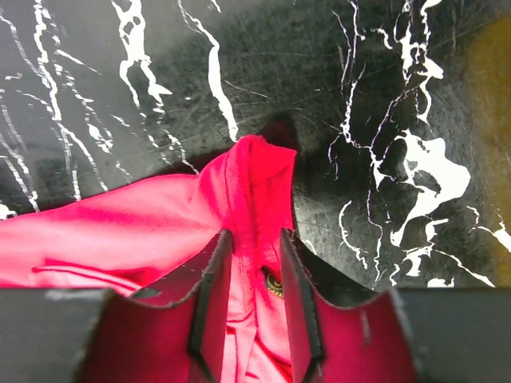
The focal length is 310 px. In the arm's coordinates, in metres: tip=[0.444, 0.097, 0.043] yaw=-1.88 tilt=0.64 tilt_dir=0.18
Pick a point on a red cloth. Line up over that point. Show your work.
Red cloth: at (120, 238)
Where the gripper would land: (268, 218)
Gap right in the picture ≈ -0.105 m
Gap up in the picture ≈ -0.027 m
Picture right, in the arm's axes = (cos(yaw), sin(yaw)) = (cos(-1.88), sin(-1.88)) = (-0.304, -0.953)
Picture up, in the arm's axes = (-sin(yaw), cos(yaw)) = (0.953, -0.304)
Move = gap right × picture right + gap up × picture up = -0.105 × (-0.304, -0.953) + (-0.027) × (0.953, -0.304) = (0.006, 0.108) m
Goal = tip + move = (0.444, 0.097) + (0.006, 0.108) = (0.450, 0.205) m
Distance to move = √(0.006² + 0.108²) = 0.108 m
Already lined up (within 0.02 m)? 0.108 ≥ 0.02, so no
